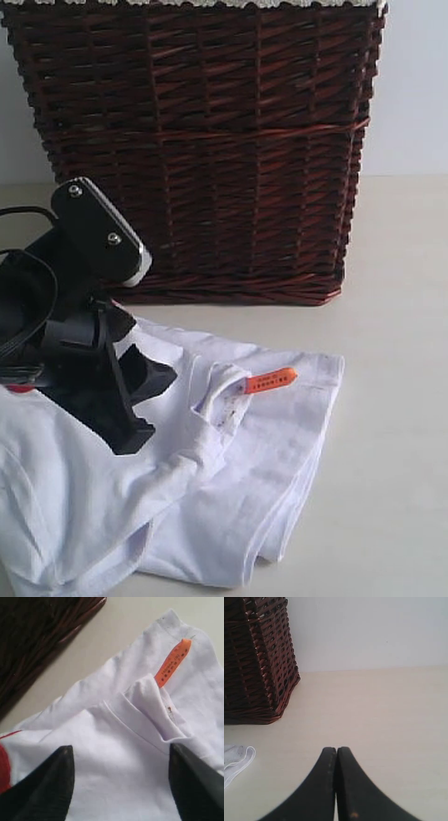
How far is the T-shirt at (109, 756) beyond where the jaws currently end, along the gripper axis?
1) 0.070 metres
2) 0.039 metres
1
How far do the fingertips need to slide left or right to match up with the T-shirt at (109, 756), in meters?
Left by 0.009 metres.
